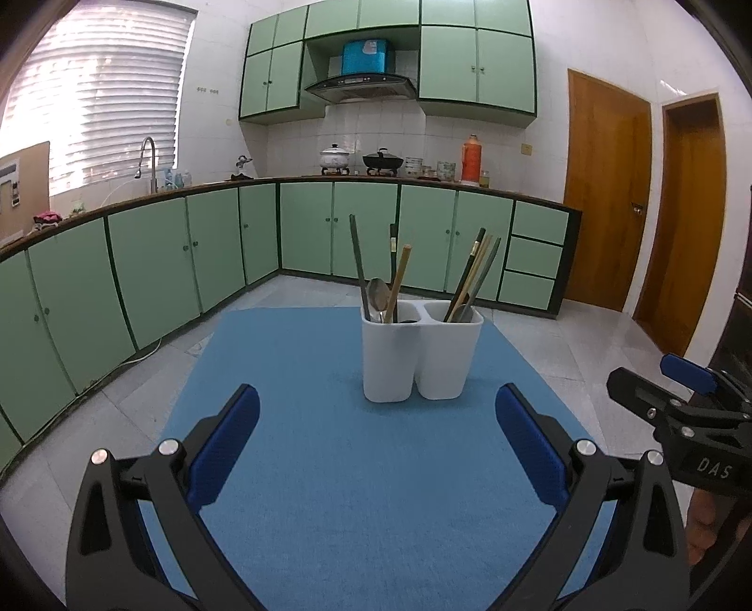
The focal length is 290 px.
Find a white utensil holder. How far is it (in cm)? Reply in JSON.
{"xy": [390, 347], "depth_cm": 33.9}
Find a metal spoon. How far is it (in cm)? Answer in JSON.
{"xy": [377, 287], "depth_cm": 37.2}
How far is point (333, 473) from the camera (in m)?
0.27
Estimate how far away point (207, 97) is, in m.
1.51
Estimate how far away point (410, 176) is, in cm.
177.6
